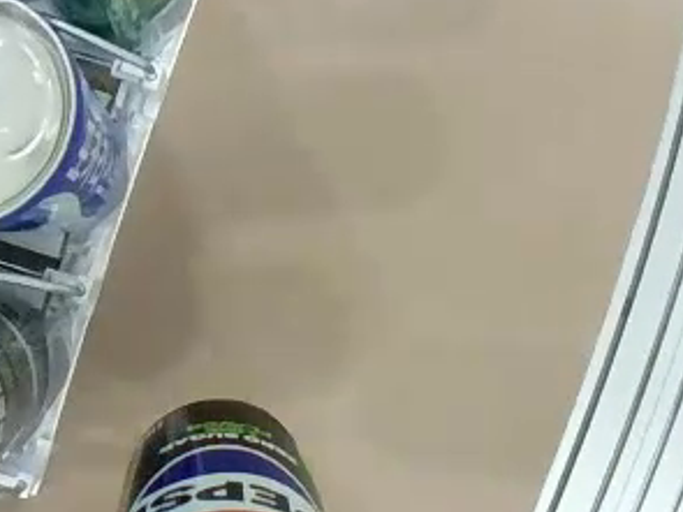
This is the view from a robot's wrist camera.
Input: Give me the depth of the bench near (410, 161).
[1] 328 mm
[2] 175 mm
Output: 1
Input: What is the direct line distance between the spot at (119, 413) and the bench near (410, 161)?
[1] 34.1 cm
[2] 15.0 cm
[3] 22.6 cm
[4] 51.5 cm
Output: 2
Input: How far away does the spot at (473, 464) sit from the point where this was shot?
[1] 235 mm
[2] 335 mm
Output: 2
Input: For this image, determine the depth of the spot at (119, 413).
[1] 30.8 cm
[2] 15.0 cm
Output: 1
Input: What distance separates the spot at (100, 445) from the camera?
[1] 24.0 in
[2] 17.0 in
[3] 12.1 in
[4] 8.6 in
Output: 3
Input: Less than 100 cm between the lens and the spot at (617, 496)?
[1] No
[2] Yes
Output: 2
